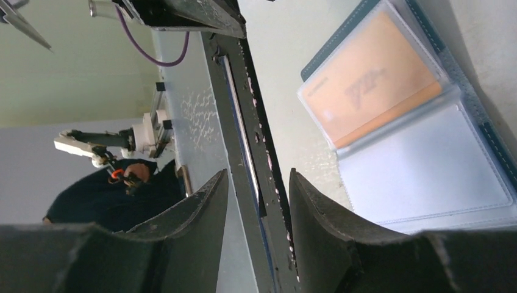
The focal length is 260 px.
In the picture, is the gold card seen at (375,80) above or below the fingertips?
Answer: above
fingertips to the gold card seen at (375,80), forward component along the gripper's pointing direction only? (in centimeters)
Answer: 5.3
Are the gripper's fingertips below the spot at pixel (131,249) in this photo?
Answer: no
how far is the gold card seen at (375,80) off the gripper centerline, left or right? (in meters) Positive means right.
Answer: +0.073
